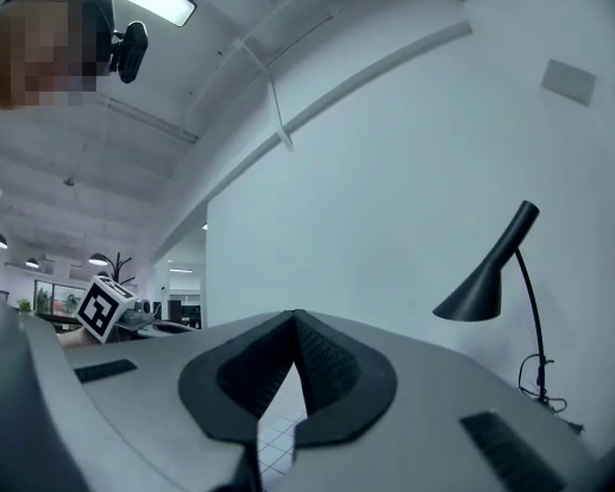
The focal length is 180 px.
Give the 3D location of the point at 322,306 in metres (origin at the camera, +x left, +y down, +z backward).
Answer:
(-0.065, 0.249, -0.737)

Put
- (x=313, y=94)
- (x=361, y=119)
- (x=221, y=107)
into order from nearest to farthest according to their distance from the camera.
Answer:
(x=361, y=119)
(x=313, y=94)
(x=221, y=107)

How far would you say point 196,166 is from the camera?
5.938 ft

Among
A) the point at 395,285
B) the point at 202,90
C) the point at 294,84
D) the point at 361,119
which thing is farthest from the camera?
the point at 202,90

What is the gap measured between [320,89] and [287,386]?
1594 mm

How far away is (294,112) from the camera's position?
3.004 feet

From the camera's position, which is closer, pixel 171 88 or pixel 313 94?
pixel 313 94

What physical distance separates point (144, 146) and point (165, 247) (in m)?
1.759

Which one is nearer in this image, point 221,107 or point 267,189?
point 267,189

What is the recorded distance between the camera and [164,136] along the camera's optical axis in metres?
1.975

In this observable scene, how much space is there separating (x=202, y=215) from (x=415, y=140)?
2.027m

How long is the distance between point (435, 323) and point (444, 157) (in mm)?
566

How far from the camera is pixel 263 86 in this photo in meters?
1.206

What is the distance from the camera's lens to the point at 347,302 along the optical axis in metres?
0.678

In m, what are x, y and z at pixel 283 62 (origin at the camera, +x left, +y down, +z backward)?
(0.184, -1.605, -1.091)

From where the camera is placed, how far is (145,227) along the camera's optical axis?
3.715 metres

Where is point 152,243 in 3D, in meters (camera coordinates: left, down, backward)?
(2.991, 0.024, -2.802)

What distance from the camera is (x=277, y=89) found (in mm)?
1070

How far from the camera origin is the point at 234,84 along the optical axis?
1408 mm

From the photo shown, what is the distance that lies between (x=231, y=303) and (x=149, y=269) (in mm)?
3765

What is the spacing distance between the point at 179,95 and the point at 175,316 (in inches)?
112.41

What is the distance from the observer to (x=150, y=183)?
272.4 cm

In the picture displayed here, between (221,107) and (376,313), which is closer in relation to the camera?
(376,313)
